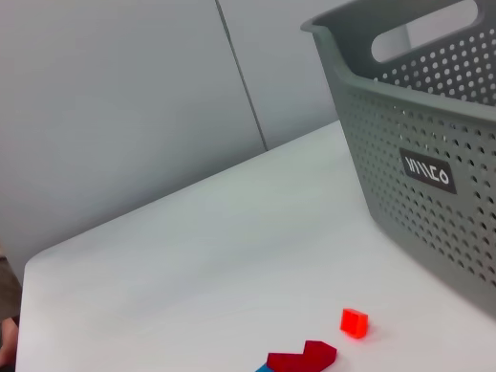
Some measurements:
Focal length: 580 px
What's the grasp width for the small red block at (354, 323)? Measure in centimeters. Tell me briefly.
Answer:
1.8 cm or so.
